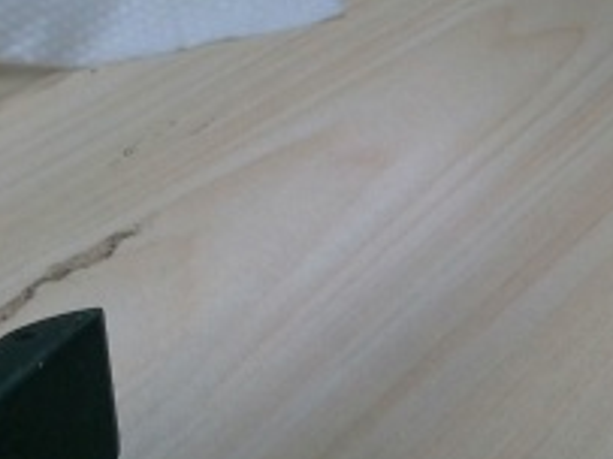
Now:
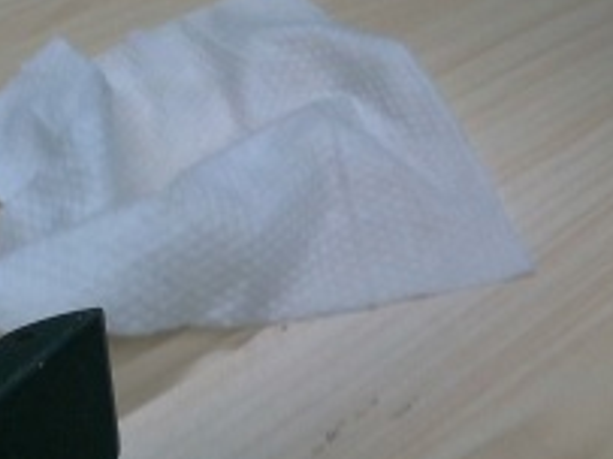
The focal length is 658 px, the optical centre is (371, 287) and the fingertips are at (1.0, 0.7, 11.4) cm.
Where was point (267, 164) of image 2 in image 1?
out of view
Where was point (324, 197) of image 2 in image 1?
out of view
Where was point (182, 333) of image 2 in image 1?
out of view
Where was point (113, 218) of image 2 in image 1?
out of view
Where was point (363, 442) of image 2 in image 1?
[158, 154]
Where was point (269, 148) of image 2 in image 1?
out of view
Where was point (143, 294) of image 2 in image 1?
out of view
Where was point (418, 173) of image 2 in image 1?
out of view
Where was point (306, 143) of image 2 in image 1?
out of view
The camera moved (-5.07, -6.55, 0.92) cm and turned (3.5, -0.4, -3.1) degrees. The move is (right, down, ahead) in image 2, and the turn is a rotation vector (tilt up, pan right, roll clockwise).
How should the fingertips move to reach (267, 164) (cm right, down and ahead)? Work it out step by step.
Same point in image 1: out of view, so can't triangulate
Estimated depth ≈ 18.8 cm
Right of the camera = (x - centre x) * depth / focal length = (267 - 371) * 18.8 / 658 = -3.0 cm
Down from the camera = (y - centre y) * depth / focal length = (164 - 287) * 18.8 / 658 = -3.5 cm
From the fingertips = (right, down, depth) - fingertips = (-3.0, -3.5, 18.8) - (1.0, 0.7, 11.4) = (-4.0, -4.2, 7.4) cm
Is that point where the fingertips would close? no
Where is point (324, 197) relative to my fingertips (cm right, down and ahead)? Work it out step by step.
Same point in image 1: out of view, so can't triangulate
Estimated depth ≈ 19.3 cm
Right of the camera = (x - centre x) * depth / focal length = (324 - 371) * 19.3 / 658 = -1.4 cm
Down from the camera = (y - centre y) * depth / focal length = (197 - 287) * 19.3 / 658 = -2.6 cm
From the fingertips = (right, down, depth) - fingertips = (-1.4, -2.6, 19.3) - (1.0, 0.7, 11.4) = (-2.4, -3.3, 7.9) cm
Is that point where the fingertips would close? no
